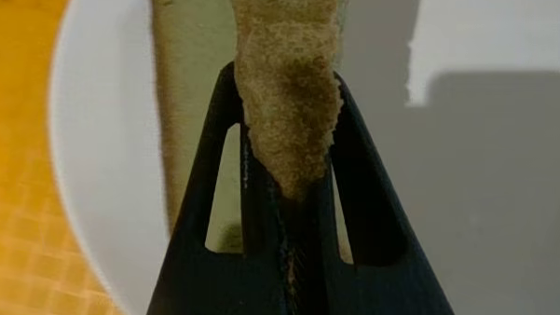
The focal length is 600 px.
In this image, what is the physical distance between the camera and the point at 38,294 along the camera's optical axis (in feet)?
0.66

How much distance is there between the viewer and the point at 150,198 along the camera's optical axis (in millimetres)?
189

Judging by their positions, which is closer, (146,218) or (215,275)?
(215,275)

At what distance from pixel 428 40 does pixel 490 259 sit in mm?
68

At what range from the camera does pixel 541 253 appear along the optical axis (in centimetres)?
18.1

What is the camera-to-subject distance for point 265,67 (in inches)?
3.02

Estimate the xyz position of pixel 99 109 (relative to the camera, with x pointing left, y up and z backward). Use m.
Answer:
(0.059, 0.016, -0.190)

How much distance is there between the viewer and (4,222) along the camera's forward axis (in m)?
0.20

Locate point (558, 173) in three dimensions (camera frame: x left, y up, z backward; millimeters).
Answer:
(-79, -4, -184)

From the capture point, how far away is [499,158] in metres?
0.19

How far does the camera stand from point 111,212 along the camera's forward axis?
0.611 ft

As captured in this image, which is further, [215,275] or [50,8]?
[50,8]

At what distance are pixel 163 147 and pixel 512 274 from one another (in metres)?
0.11

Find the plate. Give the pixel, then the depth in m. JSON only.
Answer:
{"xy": [552, 4], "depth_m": 0.188}

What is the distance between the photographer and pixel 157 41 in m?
0.19

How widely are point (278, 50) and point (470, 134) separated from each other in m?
0.13
